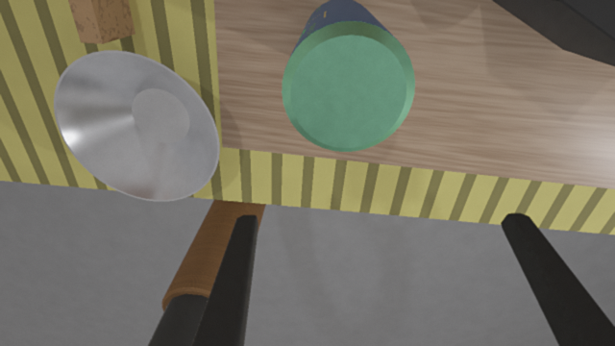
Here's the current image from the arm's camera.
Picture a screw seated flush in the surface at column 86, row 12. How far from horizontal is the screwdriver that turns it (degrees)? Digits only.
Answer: 90
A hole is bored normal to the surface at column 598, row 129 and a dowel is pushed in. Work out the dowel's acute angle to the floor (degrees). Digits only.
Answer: 90
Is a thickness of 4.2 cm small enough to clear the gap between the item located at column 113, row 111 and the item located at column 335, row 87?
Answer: yes
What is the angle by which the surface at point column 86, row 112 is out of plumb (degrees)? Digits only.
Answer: 43
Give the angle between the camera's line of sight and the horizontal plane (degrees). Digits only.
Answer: 58
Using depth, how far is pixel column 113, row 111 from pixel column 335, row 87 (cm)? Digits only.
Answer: 22.5
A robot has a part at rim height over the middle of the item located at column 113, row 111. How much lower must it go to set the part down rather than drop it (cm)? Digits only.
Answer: 3.8
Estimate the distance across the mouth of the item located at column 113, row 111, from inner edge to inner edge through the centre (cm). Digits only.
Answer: 12.2
